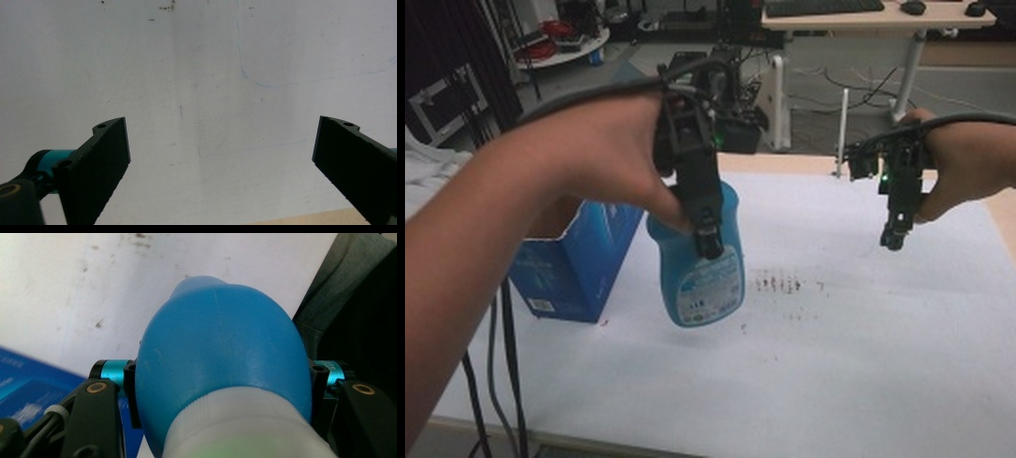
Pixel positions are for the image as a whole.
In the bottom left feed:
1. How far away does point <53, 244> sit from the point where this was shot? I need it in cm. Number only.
26.0
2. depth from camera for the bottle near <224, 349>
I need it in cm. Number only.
6.7
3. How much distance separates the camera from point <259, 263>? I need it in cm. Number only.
27.3
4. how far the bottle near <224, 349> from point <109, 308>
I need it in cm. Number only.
26.0
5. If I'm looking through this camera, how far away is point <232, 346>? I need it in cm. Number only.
6.7
